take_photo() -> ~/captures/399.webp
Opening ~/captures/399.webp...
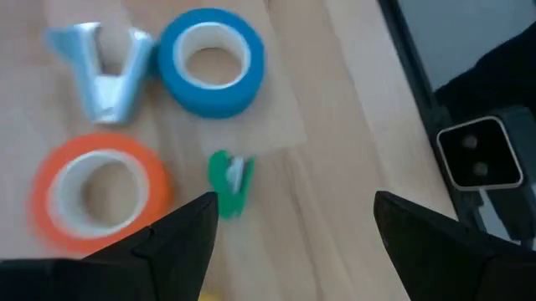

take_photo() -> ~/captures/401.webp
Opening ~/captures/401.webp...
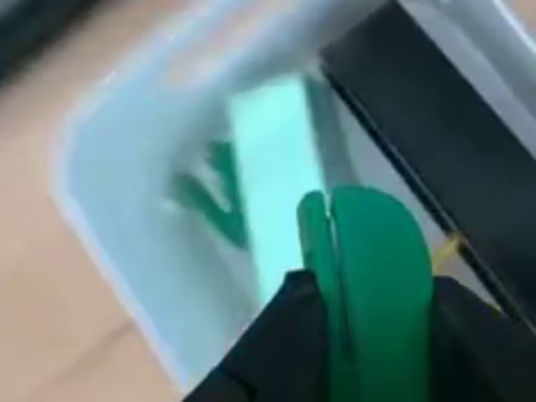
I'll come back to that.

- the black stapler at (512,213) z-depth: 20.5 cm
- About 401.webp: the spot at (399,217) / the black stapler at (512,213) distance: 11.6 cm
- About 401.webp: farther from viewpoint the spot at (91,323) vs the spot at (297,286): the spot at (91,323)
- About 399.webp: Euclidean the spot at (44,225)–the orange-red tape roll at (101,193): 3.0 cm
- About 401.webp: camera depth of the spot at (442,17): 22.5 cm
